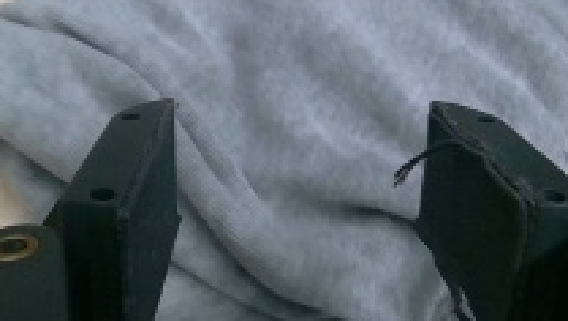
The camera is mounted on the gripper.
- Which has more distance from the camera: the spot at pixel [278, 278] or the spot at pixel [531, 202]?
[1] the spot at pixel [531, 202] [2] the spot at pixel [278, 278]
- 2
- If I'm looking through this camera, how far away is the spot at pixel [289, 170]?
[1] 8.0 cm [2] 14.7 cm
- 2
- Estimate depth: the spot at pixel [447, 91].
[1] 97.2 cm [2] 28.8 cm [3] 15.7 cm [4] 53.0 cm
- 3
